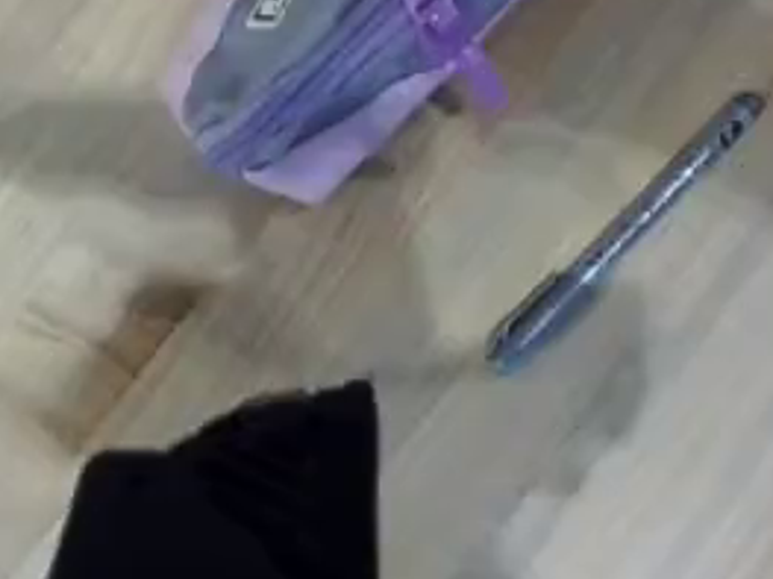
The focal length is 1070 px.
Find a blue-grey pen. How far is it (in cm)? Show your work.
Position in the image: (556, 304)
Edge pixels: (493, 367), (763, 97)
Apparent size = √((763 − 493)² + (367 − 97)²) = 382 px
True size ≈ 14.4 cm
Depth = focal length × true size ÷ apparent size = 1070 × 14.4 ÷ 382 = 40.3 cm
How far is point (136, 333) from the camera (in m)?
0.37
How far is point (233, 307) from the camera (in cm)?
38.0
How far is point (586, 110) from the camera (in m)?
0.40
